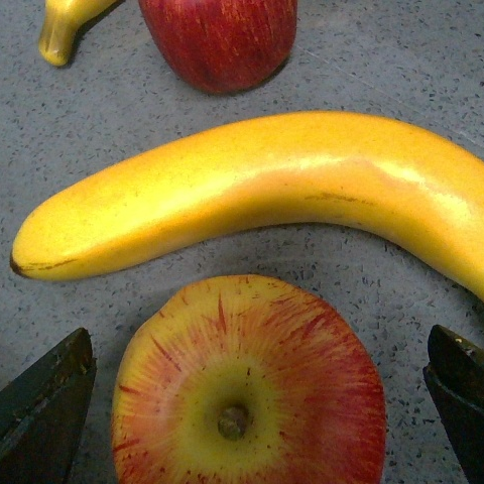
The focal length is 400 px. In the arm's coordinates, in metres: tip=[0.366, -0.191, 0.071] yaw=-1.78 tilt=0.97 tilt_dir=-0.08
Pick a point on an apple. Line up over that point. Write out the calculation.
Apple: at (249, 388)
Going straight down, the gripper lands at: (250, 332)
Gap right in the picture ≈ 0.000 m
Gap up in the picture ≈ -0.014 m
Picture right, in the arm's axes = (cos(yaw), sin(yaw)) = (cos(-1.78), sin(-1.78)) = (-0.208, -0.978)
Picture up, in the arm's axes = (-sin(yaw), cos(yaw)) = (0.978, -0.208)
Move = gap right × picture right + gap up × picture up = 0.000 × (-0.208, -0.978) + (-0.014) × (0.978, -0.208) = (-0.014, 0.003) m
Goal = tip + move = (0.366, -0.191) + (-0.014, 0.003) = (0.352, -0.188) m
Distance to move = √((-0.014)² + 0.003²) = 0.014 m
Lined up to begin with (within 0.02 m)? 0.014 < 0.02, so yes
